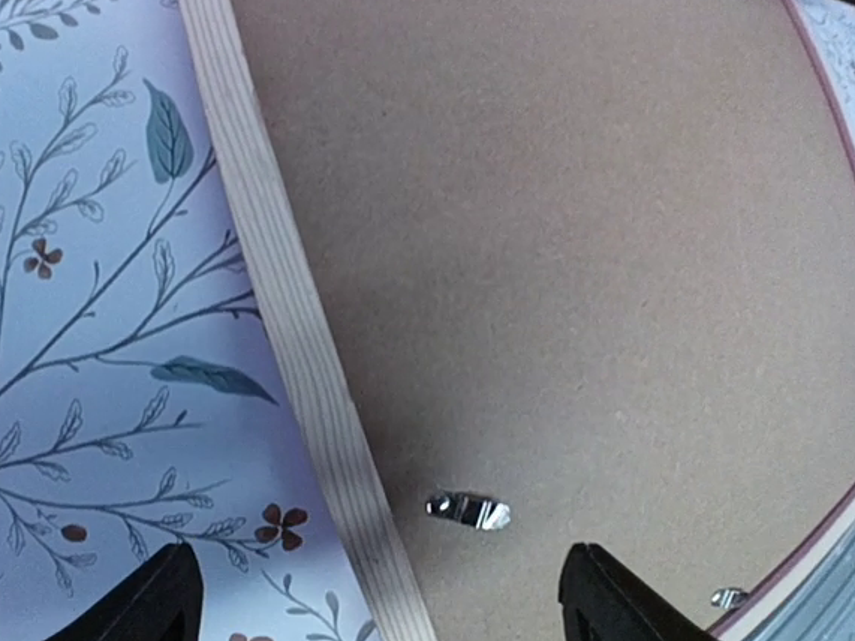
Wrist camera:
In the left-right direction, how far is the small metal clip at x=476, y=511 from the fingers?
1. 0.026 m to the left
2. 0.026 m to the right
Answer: 2. 0.026 m to the right
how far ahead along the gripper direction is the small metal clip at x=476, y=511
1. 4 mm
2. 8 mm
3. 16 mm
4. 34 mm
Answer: 4. 34 mm
